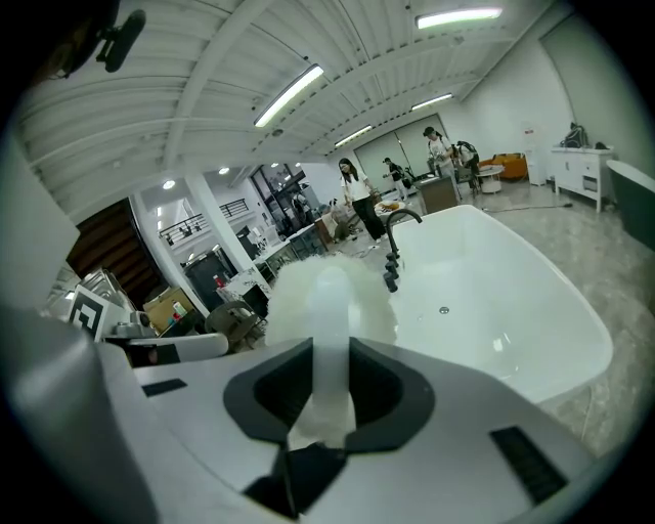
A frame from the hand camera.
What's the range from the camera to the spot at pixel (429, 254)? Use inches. I'd say 51.3 in.
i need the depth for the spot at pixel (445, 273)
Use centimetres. I'd estimate 113.4 cm.
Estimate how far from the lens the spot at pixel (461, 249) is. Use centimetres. It's 114.6 cm away.
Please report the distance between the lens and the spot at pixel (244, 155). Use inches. Somewhere near 103.3 in.
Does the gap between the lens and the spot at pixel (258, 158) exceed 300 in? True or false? False
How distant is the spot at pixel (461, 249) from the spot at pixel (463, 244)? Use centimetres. About 5.0 cm, straight-line.
